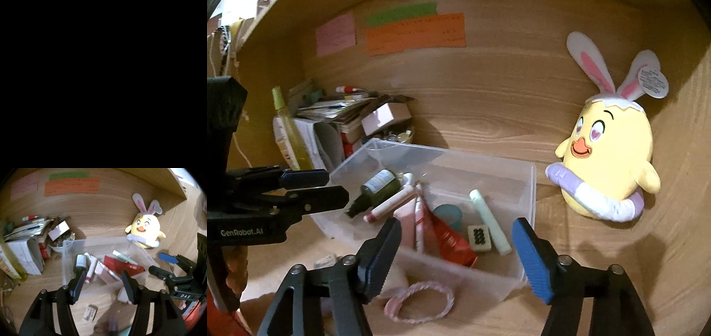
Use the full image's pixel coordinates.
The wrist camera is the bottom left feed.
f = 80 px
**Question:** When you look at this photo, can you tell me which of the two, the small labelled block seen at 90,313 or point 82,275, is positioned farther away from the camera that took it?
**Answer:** small labelled block seen at 90,313

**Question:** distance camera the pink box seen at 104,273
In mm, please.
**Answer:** 237

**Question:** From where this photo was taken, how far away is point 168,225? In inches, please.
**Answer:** 11.4

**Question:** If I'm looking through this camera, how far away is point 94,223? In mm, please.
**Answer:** 340

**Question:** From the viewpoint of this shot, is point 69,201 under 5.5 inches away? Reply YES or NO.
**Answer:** NO.

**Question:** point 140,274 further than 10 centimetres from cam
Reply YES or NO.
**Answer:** YES.

